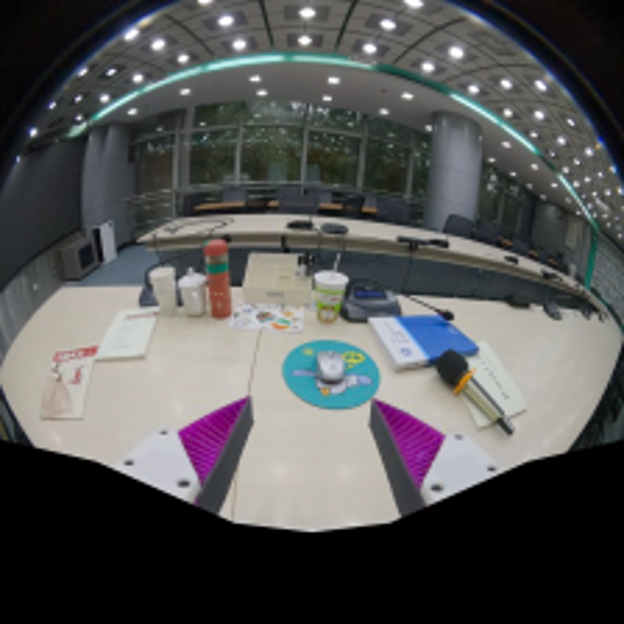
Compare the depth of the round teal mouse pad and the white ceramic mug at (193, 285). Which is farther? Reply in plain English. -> The white ceramic mug is the farther one.
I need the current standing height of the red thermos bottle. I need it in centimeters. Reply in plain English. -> It's 21.9 centimetres tall.
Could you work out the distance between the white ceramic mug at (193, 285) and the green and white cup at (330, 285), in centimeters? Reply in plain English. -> Best guess: 38.0 centimetres.
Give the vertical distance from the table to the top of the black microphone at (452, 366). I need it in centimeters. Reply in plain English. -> It reaches 7.3 centimetres.
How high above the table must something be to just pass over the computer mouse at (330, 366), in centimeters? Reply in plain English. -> It reaches 3.3 centimetres.
